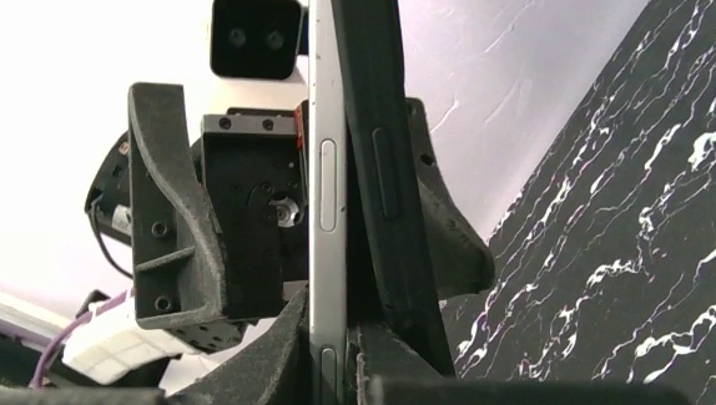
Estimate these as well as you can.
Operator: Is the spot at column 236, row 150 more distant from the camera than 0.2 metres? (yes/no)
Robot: yes
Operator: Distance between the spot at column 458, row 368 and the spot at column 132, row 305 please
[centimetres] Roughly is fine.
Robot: approx. 42 centimetres
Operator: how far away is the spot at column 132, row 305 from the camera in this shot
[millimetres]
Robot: approx. 430 millimetres
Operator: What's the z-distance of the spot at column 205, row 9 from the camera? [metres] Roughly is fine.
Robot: approx. 0.69 metres
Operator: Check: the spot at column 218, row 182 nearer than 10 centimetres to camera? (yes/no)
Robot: no
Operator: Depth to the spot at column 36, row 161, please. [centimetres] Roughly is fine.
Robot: approx. 73 centimetres
